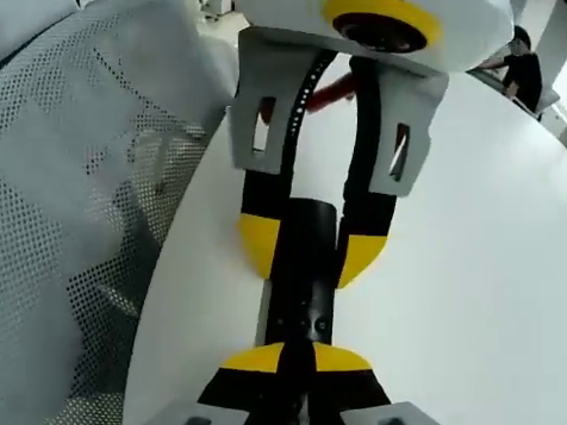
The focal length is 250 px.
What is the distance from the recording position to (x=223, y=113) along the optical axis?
25.4 centimetres

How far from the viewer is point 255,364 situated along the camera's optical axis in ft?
0.267

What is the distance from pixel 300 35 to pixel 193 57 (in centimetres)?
18.1

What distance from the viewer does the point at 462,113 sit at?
1.095 feet

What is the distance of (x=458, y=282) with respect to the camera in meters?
0.164

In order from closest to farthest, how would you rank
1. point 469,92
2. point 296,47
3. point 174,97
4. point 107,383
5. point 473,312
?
point 296,47, point 107,383, point 473,312, point 174,97, point 469,92

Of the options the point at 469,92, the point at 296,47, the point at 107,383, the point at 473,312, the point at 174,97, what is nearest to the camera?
the point at 296,47

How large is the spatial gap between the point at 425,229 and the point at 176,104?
0.253 m

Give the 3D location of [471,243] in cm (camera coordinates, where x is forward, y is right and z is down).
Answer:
(18.6, 17.4, 2.7)

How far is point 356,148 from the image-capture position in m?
0.119

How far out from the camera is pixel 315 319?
0.133 m

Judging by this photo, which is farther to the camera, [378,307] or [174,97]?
[174,97]

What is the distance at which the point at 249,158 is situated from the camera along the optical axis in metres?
0.117

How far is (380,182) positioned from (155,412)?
0.182 meters

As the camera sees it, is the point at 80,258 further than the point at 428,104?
Yes

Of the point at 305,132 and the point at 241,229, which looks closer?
the point at 241,229

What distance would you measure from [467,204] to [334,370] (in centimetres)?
23.2

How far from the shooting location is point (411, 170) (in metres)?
0.109

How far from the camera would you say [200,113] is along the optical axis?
0.764 feet

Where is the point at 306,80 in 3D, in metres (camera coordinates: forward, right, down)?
(0.097, 0.009, -0.057)

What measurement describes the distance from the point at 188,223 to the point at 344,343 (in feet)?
0.435

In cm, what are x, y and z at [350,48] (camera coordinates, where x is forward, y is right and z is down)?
(8.1, 2.6, -6.5)

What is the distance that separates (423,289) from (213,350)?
0.493 feet
